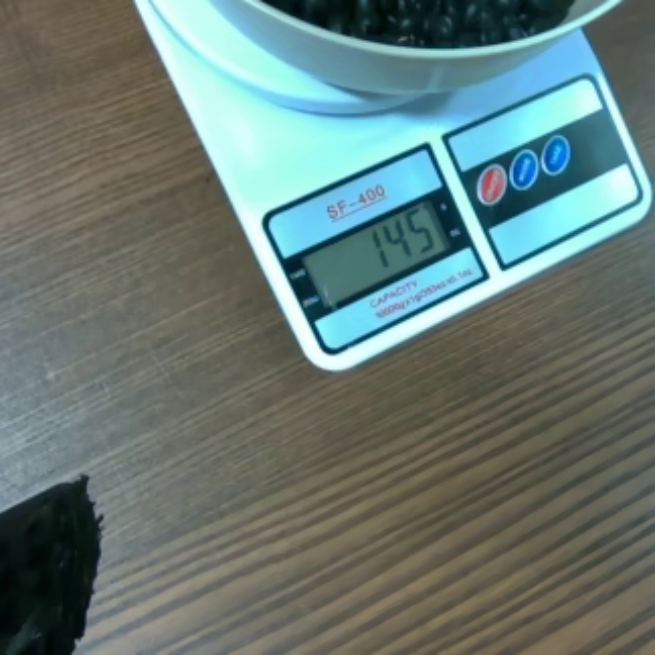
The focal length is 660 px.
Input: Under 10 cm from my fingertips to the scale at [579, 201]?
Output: Nope
